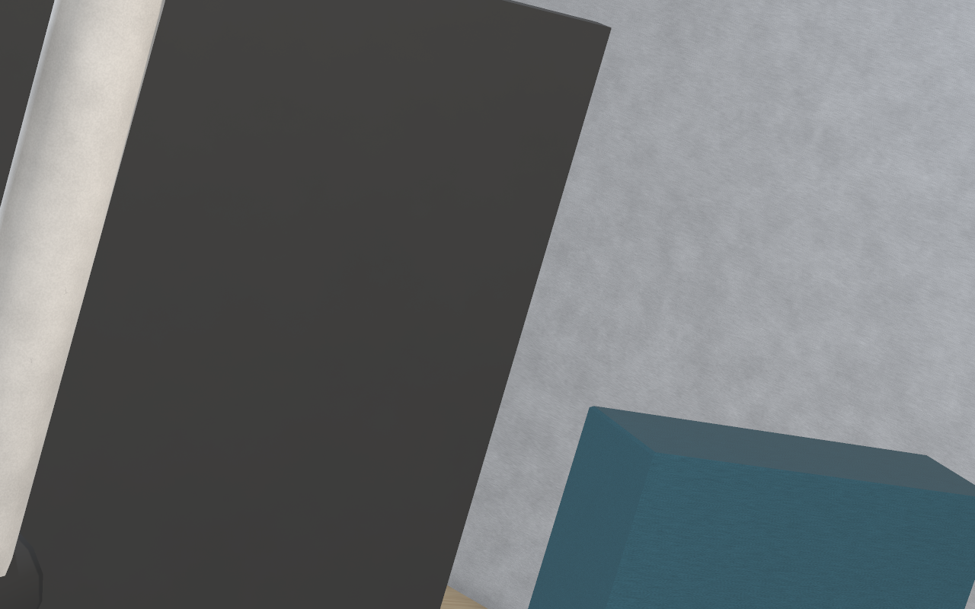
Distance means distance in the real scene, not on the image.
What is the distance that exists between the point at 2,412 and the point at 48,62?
142 millimetres

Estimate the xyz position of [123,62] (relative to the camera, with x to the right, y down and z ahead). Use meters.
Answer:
(-0.141, -0.094, 0.799)

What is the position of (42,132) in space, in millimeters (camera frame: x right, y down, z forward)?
(-173, -67, 801)

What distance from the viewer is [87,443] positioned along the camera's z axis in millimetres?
1241

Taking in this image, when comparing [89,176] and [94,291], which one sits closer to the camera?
[89,176]

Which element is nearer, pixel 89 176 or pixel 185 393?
pixel 89 176

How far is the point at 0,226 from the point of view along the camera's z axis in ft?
2.680

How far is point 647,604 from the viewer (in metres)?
2.651

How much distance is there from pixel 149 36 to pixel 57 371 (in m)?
0.142

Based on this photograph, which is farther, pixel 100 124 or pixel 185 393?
pixel 185 393

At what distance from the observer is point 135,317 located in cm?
122.9

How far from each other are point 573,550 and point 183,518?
4.830 ft

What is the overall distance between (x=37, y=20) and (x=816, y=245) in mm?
2289

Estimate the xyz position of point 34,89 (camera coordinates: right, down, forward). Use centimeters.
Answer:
(-17.7, -8.4, 80.7)

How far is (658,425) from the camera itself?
272.1 cm

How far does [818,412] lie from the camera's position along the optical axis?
10.812 ft

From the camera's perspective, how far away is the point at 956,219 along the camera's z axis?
3.151m

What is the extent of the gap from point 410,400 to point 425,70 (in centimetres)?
21.6

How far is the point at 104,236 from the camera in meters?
1.205

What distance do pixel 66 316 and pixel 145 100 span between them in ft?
1.265

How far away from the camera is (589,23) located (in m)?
1.296
